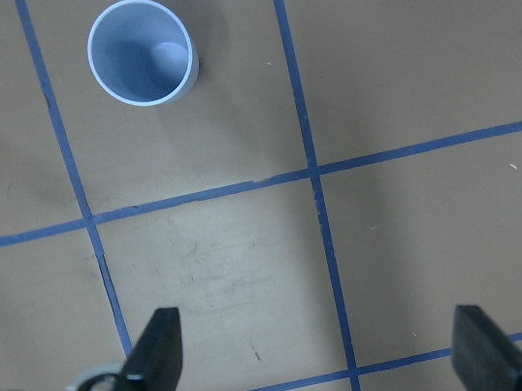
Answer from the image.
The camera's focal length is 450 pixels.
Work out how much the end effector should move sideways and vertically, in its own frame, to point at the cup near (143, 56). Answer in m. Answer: Move 0.151 m left and 0.121 m up.
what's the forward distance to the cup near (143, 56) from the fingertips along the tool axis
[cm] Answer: 29.9 cm forward.
